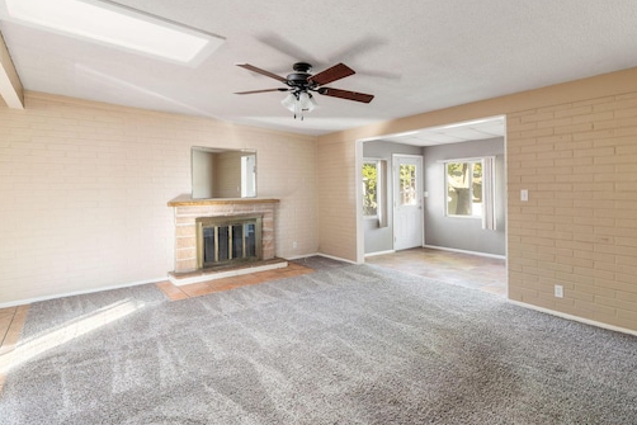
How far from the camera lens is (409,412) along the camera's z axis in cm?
204

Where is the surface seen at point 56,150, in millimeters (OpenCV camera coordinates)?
(-3286, -802, 4376)

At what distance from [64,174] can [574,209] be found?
601 cm

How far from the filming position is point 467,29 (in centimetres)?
224

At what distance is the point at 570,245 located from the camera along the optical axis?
3321 millimetres

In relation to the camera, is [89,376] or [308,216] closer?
[89,376]

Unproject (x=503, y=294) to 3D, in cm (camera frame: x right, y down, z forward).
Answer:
(236, 104, 413)

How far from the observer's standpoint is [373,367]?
2580 millimetres

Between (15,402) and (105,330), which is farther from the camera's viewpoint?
(105,330)

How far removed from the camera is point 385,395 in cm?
223

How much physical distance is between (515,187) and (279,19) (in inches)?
125

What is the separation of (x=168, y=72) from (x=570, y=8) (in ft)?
11.0

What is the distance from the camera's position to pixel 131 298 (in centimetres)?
437

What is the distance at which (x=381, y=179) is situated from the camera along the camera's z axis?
7102 mm

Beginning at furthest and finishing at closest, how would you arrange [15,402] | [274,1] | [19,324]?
[19,324], [15,402], [274,1]

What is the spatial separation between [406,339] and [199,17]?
3032 millimetres

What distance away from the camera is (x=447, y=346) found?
285 centimetres

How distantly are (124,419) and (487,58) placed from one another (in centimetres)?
372

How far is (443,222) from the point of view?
7407mm

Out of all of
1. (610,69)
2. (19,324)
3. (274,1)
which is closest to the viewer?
(274,1)

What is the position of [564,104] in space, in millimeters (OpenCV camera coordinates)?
(2586, -1136, 3266)

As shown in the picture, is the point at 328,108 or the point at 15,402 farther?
the point at 328,108

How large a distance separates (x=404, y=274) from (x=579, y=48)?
3.70 m
